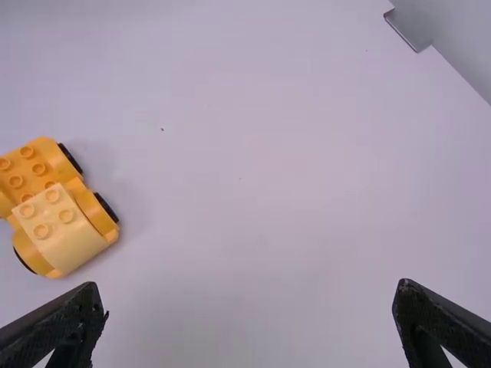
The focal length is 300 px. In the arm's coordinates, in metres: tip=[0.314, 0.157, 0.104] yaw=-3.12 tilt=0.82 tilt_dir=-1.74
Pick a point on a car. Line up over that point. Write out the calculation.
Car: at (46, 188)
Going straight down, the gripper lands at: (211, 298)
Gap right in the picture ≈ -0.118 m
Gap up in the picture ≈ 0.072 m
Picture right, in the arm's axes = (cos(yaw), sin(yaw)) = (cos(-3.12), sin(-3.12)) = (-1.000, -0.022)
Picture up, in the arm's axes = (-sin(yaw), cos(yaw)) = (0.022, -1.000)
Move = gap right × picture right + gap up × picture up = -0.118 × (-1.000, -0.022) + 0.072 × (0.022, -1.000) = (0.120, -0.069) m
Target = tip + move = (0.314, 0.157) + (0.120, -0.069) = (0.434, 0.088) m
Length of the move = √(0.120² + (-0.069)²) = 0.138 m
Lined up to begin with (within 0.02 m)? 0.138 ≥ 0.02, so no
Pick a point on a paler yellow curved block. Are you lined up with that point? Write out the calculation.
Paler yellow curved block: at (65, 231)
Going straight down, the gripper lands at: (211, 298)
Gap right in the picture ≈ -0.095 m
Gap up in the picture ≈ 0.040 m
Picture right, in the arm's axes = (cos(yaw), sin(yaw)) = (cos(-3.12), sin(-3.12)) = (-1.000, -0.022)
Picture up, in the arm's axes = (-sin(yaw), cos(yaw)) = (0.022, -1.000)
Move = gap right × picture right + gap up × picture up = -0.095 × (-1.000, -0.022) + 0.040 × (0.022, -1.000) = (0.096, -0.038) m
Target = tip + move = (0.314, 0.157) + (0.096, -0.038) = (0.410, 0.119) m
Length of the move = √(0.096² + (-0.038)²) = 0.103 m
Lined up (within 0.02 m)? 0.103 ≥ 0.02, so no
